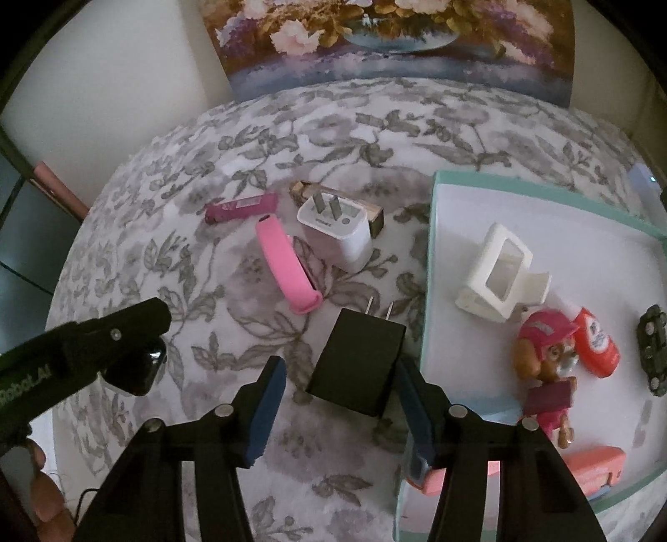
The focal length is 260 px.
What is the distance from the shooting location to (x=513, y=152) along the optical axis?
0.183 metres

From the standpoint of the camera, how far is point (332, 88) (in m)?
0.296

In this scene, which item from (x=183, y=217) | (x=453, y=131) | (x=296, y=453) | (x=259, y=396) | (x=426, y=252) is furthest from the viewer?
(x=183, y=217)

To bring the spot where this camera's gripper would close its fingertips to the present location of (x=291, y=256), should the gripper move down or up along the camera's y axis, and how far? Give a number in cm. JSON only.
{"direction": "up", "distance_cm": 5.7}

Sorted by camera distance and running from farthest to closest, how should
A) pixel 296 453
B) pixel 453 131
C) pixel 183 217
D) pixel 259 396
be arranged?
pixel 183 217, pixel 453 131, pixel 296 453, pixel 259 396

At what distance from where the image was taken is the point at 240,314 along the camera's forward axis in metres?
0.185

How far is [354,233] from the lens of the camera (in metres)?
0.141

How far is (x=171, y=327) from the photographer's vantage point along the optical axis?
198 mm

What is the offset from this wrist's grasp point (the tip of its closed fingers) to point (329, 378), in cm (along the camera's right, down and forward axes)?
(-0.6, 0.7, -0.2)

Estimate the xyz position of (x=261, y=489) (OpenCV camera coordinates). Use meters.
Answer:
(-0.053, 0.134, 0.132)

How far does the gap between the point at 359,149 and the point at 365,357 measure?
7.71 inches

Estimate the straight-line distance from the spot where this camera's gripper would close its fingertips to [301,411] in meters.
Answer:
0.049

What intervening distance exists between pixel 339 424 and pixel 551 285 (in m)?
0.172

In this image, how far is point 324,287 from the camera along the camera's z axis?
177 millimetres

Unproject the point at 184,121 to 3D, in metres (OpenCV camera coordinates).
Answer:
(-0.360, -0.405, 0.420)

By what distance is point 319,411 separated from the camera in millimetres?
147

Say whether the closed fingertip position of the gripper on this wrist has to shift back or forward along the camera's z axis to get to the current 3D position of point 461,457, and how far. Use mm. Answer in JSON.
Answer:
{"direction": "back", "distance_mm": 76}

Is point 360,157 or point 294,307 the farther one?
point 360,157

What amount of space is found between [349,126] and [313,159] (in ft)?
0.212

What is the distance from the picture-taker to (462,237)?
0.534 feet

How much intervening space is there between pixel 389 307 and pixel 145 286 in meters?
0.260

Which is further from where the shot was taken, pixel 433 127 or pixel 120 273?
pixel 120 273

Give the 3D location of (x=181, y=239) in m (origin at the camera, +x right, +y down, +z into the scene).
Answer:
(-0.171, -0.060, 0.238)

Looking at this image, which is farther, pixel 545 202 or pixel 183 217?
pixel 183 217

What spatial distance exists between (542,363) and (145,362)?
202mm

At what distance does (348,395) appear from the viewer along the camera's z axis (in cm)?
12.2

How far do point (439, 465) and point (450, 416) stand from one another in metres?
0.017
